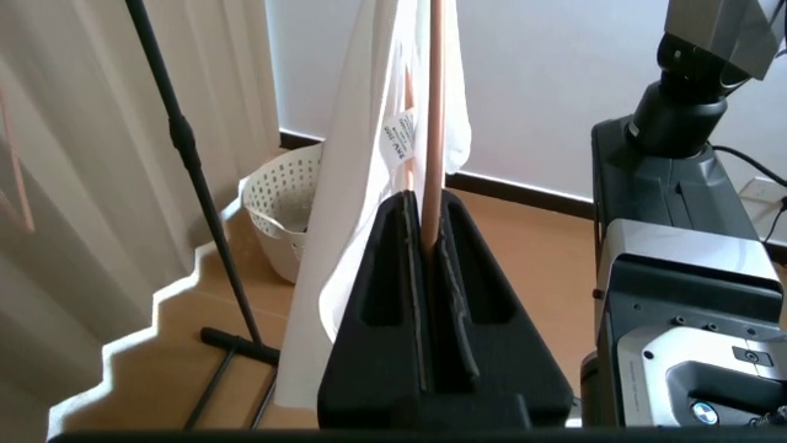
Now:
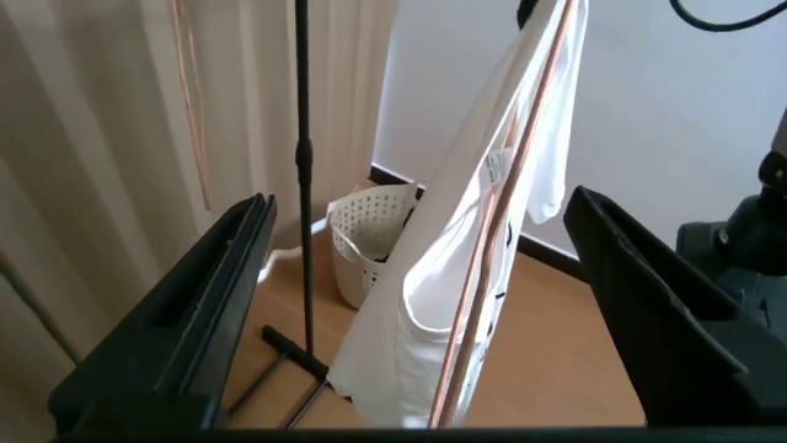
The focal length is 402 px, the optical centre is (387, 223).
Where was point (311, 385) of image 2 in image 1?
[268, 375]
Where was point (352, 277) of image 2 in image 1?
[283, 254]
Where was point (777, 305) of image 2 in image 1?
[690, 187]
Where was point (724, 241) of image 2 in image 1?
[635, 134]
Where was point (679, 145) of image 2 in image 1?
[575, 51]
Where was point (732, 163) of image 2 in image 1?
[623, 59]
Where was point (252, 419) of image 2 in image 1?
[212, 425]
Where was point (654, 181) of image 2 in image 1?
[558, 91]
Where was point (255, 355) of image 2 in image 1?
[199, 360]
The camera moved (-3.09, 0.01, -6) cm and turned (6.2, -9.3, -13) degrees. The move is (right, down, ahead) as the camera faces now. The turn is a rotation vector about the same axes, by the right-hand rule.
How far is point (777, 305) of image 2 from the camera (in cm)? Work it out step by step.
In image 1: (690, 187)
Lens distortion: small
Corrected for the turn = (690, 187) rotated by (-6.2, 9.3, 13) degrees = (805, 317)
Parallax in x = 805 − 777 = 28 px
Pixels from centre = 805 − 387 = 418 px
Depth = (focal length × move right − pixels from centre × move ahead) ÷ parallax = (402 × (-3.09) − 418 × (-6)) ÷ 28 = (-1242.18 − (-2508)) ÷ 28 = 1265.82 ÷ 28 = 45.2 cm
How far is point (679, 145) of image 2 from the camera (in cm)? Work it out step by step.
In image 1: (575, 51)
Lens distortion: small
Corrected for the turn = (575, 51) rotated by (-6.2, 9.3, 13) degrees = (685, 142)
Parallax in x = 685 − 679 = 6 px, too small to triangulate
Depth ≈ 114.3 cm
